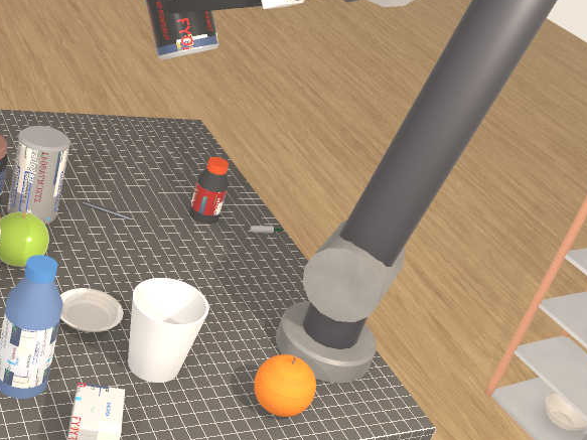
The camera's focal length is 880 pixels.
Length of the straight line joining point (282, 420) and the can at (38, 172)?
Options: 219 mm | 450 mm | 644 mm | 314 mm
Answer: 450 mm
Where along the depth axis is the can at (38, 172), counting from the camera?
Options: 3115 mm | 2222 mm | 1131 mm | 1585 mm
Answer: 1131 mm
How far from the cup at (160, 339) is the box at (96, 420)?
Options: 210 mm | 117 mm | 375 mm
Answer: 117 mm
